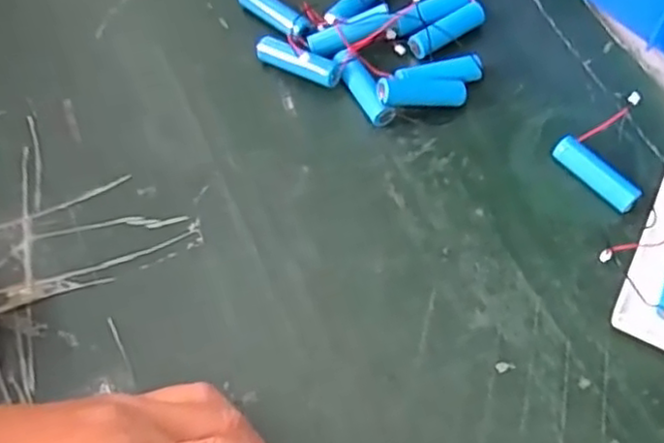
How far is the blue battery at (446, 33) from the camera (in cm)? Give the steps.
Endpoints: (410, 51), (483, 9)
Physical size ≈ 5.0 cm
Size in the image = sqrt((483 - 410)^2 + (51 - 9)^2) = 84 px
Focal length ≈ 680 px
Depth = focal length * physical size / size in the image = 680 * 5.0 / 84 = 40.5 cm
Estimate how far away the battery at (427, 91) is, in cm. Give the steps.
Endpoints: (377, 91), (467, 91)
Physical size ≈ 4.9 cm
Size in the image = 467 - 377 = 90 px
Depth = focal length * physical size / size in the image = 680 * 4.9 / 90 = 37.0 cm
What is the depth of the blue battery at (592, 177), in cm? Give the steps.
Endpoints: (557, 142), (634, 204)
Physical size ≈ 5.2 cm
Size in the image = sqrt((634 - 557)^2 + (204 - 142)^2) = 99 px
Depth = focal length * physical size / size in the image = 680 * 5.2 / 99 = 35.7 cm
